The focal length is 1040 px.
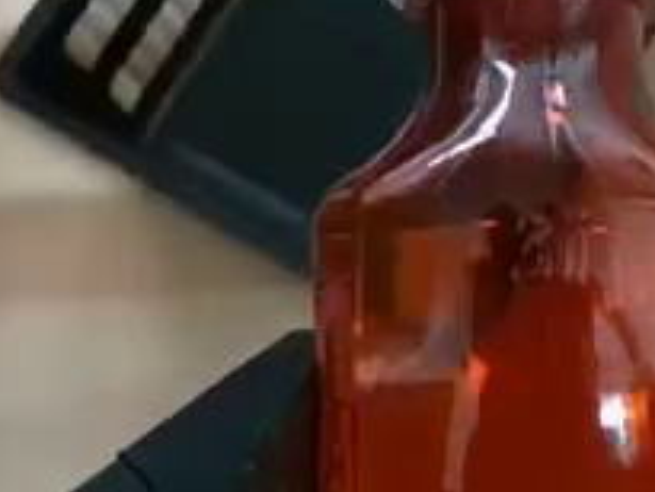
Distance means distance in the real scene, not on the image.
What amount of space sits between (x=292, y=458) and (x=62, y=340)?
0.575 feet

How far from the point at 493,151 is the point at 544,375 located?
19 millimetres

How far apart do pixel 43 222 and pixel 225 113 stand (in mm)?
50

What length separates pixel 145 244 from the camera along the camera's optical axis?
251mm

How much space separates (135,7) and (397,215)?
15.7cm

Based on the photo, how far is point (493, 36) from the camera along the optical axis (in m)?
0.089

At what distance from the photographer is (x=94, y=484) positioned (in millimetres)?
73

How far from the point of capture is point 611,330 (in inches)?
3.14

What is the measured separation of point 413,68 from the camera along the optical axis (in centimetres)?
25.4

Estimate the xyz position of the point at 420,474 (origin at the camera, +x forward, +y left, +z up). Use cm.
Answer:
(8.2, -0.8, -1.8)

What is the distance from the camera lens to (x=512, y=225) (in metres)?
0.082

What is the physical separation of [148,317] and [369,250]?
0.167 meters

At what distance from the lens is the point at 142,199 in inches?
9.94

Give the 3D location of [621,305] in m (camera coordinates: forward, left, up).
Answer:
(0.080, -0.023, -0.005)

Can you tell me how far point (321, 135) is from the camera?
252mm

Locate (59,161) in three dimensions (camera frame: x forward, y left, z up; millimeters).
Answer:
(255, 63, 21)

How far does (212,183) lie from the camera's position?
0.693 feet
